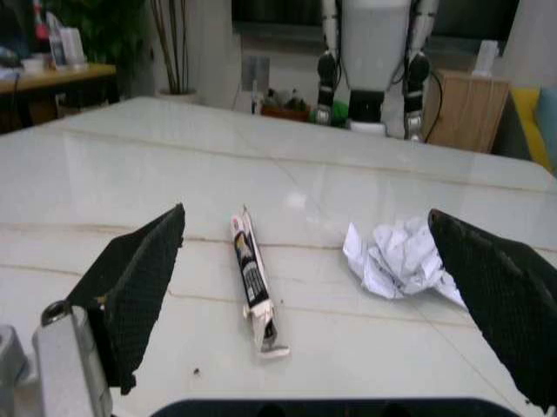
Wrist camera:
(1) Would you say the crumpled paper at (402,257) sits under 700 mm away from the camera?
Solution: Yes.
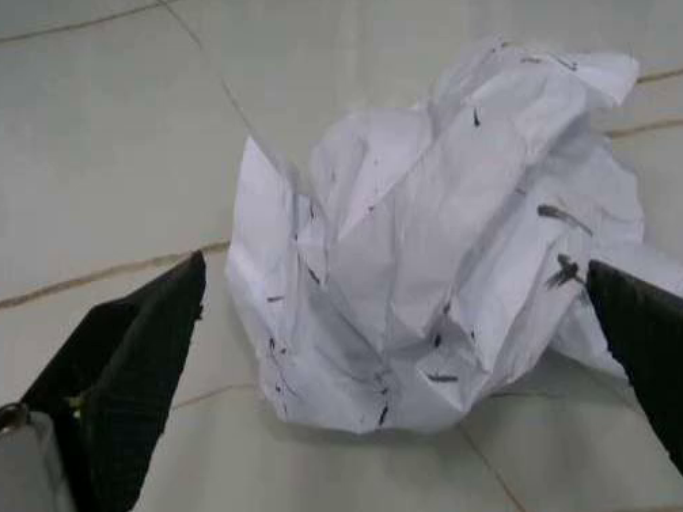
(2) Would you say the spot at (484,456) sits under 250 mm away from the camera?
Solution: Yes.
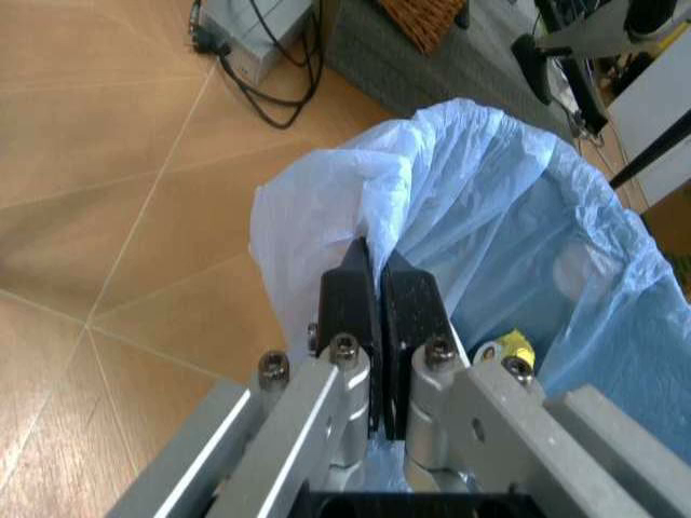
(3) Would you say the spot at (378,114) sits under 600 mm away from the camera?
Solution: No.
